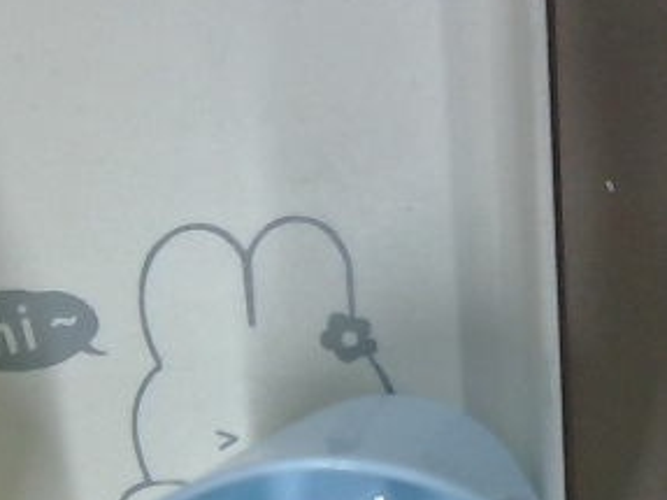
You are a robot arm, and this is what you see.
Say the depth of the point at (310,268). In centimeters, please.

21cm

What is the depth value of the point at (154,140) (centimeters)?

21cm

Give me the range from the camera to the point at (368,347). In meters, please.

0.21m

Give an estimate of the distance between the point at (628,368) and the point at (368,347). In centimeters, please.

5cm

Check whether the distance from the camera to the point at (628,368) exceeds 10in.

No

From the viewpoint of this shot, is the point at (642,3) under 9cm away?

No

